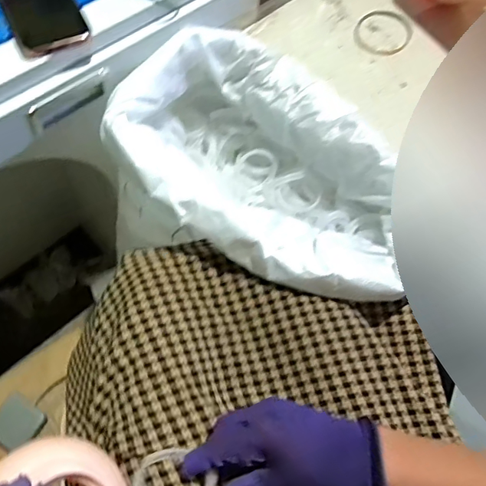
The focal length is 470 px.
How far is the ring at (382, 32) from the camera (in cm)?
71.7
